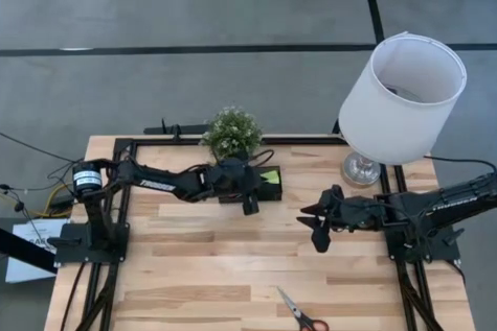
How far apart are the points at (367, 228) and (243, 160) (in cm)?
38.5
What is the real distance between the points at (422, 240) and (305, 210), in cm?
32.8
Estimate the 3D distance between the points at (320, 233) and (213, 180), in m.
0.30
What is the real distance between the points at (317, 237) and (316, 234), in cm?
0.9
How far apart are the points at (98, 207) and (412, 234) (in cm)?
80.7
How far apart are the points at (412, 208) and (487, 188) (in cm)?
14.6
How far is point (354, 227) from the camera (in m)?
0.79
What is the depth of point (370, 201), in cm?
69.9
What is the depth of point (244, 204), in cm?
95.6
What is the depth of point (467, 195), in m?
0.69
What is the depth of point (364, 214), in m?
0.70
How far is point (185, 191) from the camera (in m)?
0.83
